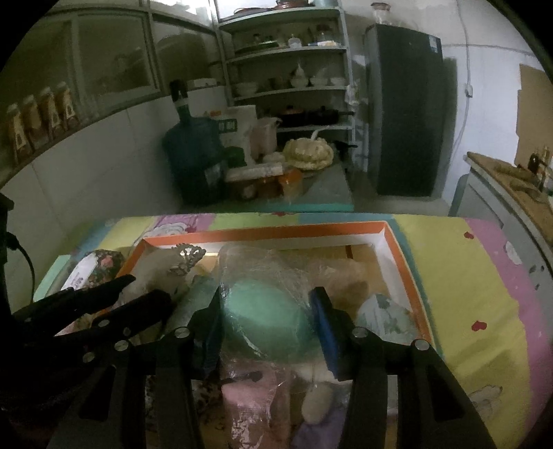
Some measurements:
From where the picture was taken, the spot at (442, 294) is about 151 millimeters away.
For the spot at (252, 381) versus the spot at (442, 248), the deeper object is the spot at (442, 248).
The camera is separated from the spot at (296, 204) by 846 millimeters.
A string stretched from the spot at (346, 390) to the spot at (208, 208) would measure 933 millimeters.
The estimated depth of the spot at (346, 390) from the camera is 91 millimeters.
